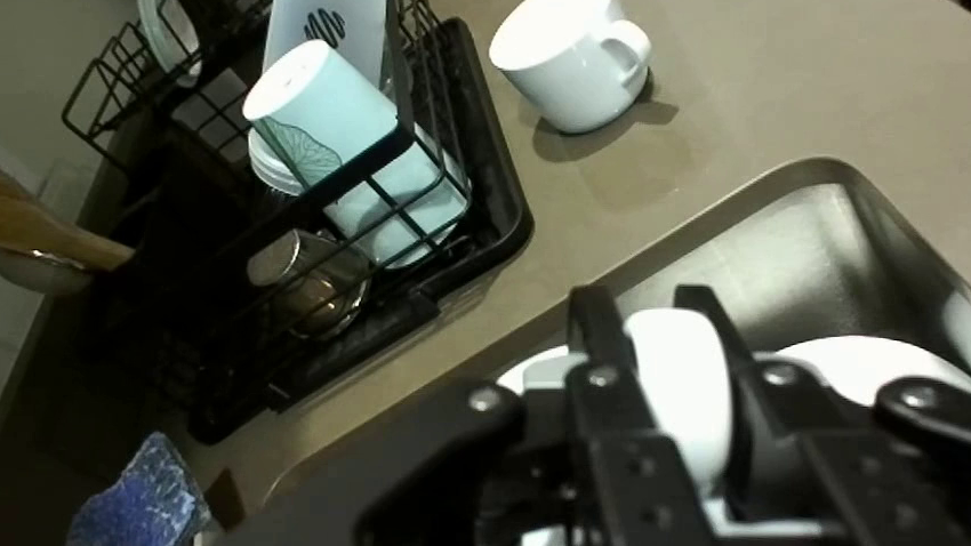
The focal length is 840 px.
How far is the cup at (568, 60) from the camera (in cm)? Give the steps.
True span ≈ 8.1 cm
Edge pixels: (529, 99), (622, 8)
Span in the image = √((622 - 529)² + (99 - 8)²) = 130 px
Distance = focal length · true span / span in the image = 840 · 8.1 / 130 = 52.3 cm
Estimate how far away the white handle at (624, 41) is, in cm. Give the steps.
True span ≈ 3.6 cm
Edge pixels: (614, 21), (642, 73)
Span in the image = √((642 - 614)² + (73 - 21)²) = 59 px
Distance = focal length · true span / span in the image = 840 · 3.6 / 59 = 51.3 cm
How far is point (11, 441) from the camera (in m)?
0.555
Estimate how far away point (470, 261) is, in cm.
51.8
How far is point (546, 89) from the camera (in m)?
0.538
